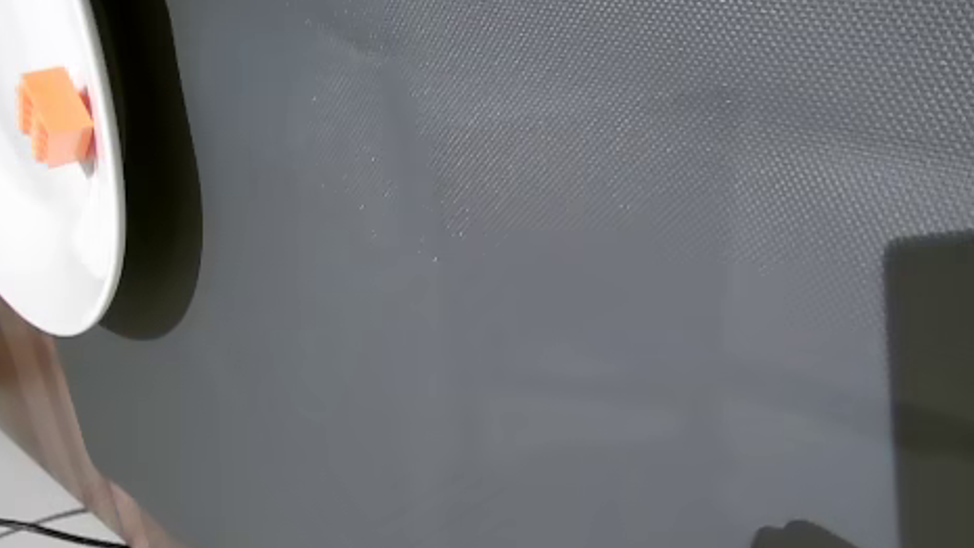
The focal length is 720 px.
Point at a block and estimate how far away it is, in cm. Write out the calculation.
Location: (55, 116)
Opposite edges: (47, 70), (62, 163)
Apparent span = sqrt((62 - 47)**2 + (163 - 70)**2) = 94 px
Real span ~ 2.7 cm
Distance from the camera = focal length * real span / apparent span = 720 * 2.7 / 94 = 20.7 cm
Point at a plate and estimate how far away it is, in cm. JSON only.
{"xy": [47, 222], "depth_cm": 26.5}
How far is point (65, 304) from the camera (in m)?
0.259
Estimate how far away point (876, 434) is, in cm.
11.4
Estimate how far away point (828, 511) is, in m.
0.124
